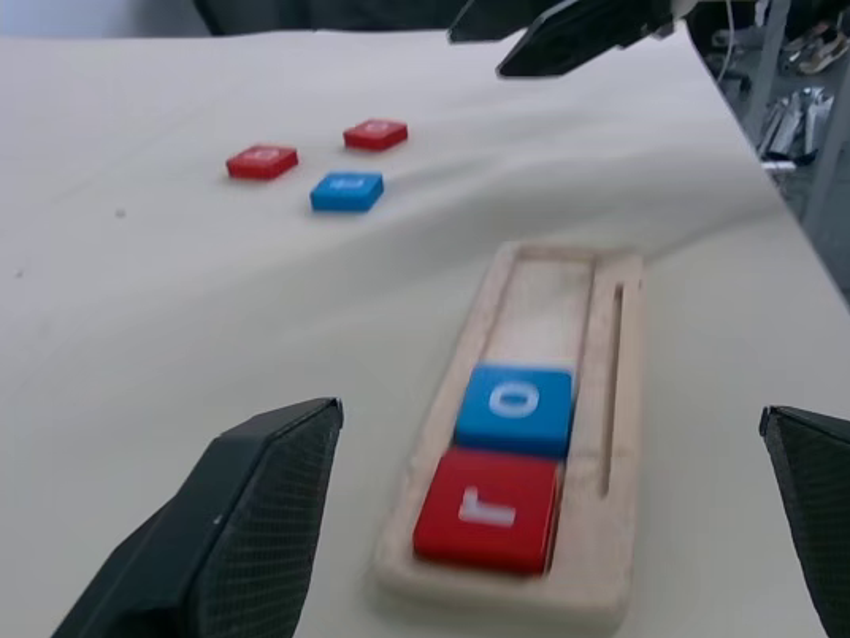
To get the blue block seen at (516, 408) to the wooden tray seen at (555, 305), which way does it have to go in the frame: down or up? Format: JSON
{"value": "up"}
In which horizontal direction must the wooden tray seen at (555, 305) be translated to be centred in the frame? Format: JSON
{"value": "left"}
Is the measured width of the blue block seen at (516, 408) above 0.02m? Format: JSON
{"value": true}
